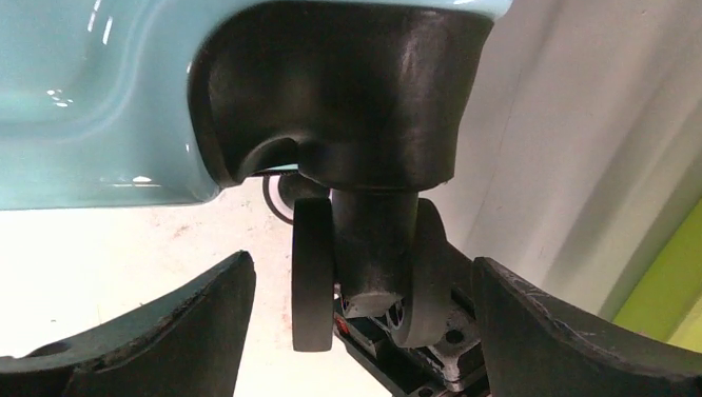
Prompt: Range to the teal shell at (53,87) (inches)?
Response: About 3.7 inches.

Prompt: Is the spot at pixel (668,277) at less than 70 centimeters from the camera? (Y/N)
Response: Y

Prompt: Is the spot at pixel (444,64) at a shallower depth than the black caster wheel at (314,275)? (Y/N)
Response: Y

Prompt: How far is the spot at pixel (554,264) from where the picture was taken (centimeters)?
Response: It's roughly 38.2 centimeters from the lens.

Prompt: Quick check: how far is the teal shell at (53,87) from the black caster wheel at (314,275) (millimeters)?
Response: They're about 81 millimeters apart.

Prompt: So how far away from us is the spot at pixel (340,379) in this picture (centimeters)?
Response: Its depth is about 39.3 centimeters.

